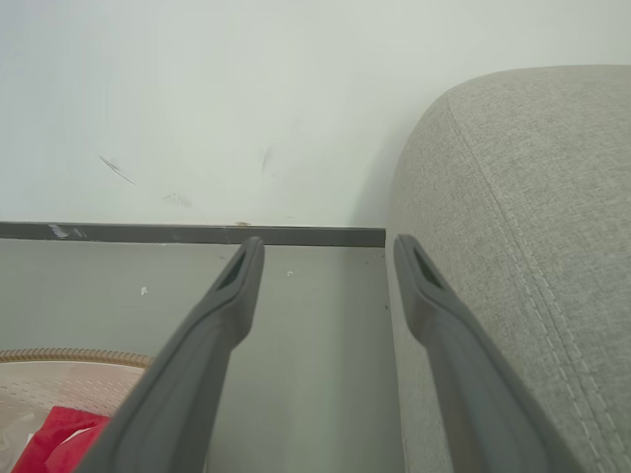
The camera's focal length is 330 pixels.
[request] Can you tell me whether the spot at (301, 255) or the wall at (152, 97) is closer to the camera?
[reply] wall at (152, 97)
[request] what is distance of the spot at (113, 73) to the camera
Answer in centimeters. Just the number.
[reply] 39.7
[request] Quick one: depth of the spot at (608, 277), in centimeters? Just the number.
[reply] 12.4
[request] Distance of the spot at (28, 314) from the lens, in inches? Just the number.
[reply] 20.3
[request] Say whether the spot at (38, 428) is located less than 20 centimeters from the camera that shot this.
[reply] No.
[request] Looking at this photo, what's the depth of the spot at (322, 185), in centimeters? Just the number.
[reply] 49.7
